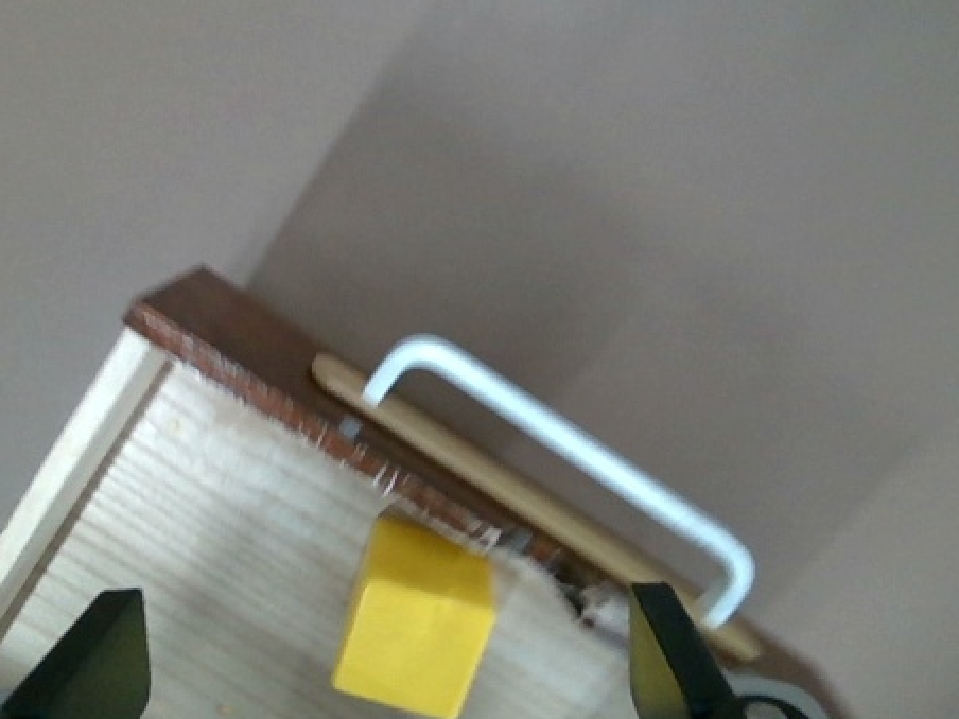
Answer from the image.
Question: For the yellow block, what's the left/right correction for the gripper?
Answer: 0.004 metres right

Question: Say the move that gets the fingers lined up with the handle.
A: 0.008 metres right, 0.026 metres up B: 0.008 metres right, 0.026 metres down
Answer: A

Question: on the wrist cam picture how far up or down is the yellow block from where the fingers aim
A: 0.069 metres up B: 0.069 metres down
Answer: B

